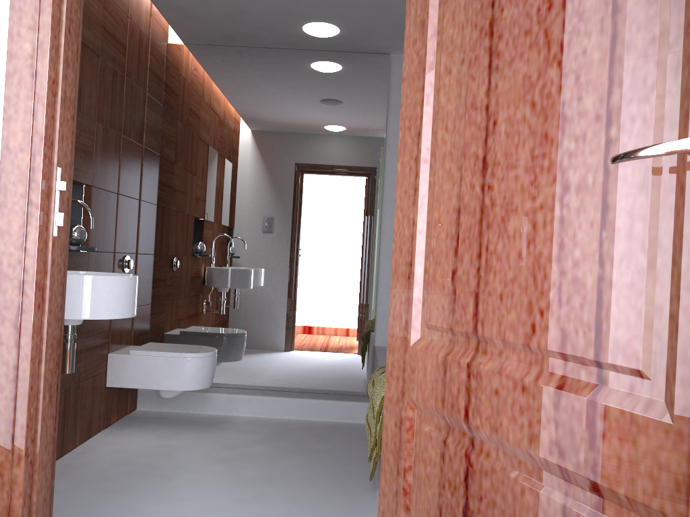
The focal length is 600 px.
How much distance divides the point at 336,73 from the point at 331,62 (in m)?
0.08

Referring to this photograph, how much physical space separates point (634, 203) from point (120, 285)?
2.06 m

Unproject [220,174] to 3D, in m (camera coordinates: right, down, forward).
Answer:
(-0.80, -0.54, 3.82)

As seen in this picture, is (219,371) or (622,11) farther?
(219,371)

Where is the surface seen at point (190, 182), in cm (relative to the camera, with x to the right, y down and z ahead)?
(-99, -49, 383)

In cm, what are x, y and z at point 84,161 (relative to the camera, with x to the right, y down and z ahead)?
(-122, -46, 281)

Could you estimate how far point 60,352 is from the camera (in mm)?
1299

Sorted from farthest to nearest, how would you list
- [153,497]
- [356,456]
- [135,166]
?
[135,166] → [356,456] → [153,497]

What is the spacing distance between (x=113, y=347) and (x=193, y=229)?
3.02 feet

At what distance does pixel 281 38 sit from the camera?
3.66 meters

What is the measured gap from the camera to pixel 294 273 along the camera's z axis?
12.5 feet

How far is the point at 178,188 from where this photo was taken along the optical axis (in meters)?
3.83

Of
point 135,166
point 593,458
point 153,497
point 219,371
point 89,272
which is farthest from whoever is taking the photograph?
point 219,371

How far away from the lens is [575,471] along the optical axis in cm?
69

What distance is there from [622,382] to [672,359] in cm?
7

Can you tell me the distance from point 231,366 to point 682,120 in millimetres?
3483

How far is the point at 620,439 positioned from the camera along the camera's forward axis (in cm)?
64

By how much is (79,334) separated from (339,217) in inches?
66.4

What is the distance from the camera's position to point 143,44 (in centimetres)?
345

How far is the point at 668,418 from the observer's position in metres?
0.59

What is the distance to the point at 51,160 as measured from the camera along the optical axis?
46.2 inches

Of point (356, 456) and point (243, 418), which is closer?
point (356, 456)

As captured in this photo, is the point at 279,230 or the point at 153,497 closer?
the point at 153,497
